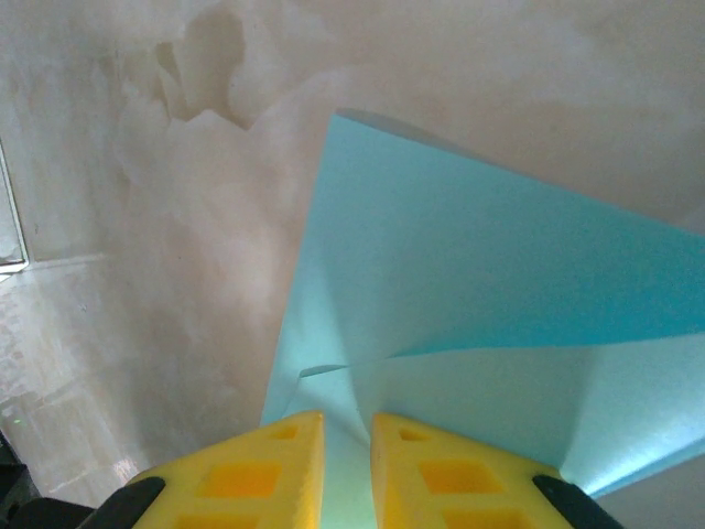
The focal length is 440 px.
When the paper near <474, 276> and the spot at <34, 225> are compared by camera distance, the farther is the spot at <34, 225>.
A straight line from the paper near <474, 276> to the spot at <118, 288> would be 142 mm long.
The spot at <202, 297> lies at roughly 129 mm from the camera.
